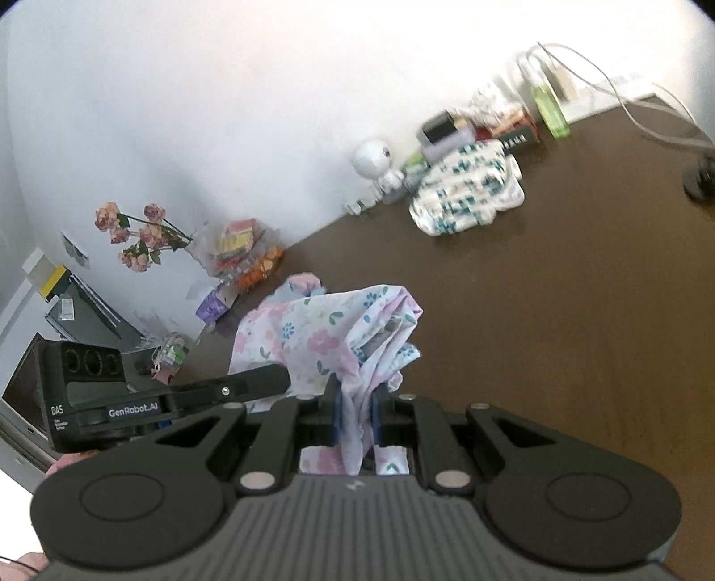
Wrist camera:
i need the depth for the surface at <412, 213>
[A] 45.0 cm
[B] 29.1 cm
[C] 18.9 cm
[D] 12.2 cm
[A] 45.0 cm

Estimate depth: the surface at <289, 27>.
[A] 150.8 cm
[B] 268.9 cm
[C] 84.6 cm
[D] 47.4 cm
[D] 47.4 cm

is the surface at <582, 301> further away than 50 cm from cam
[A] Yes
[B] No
[B] No

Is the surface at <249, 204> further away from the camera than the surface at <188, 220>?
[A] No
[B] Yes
[A] No

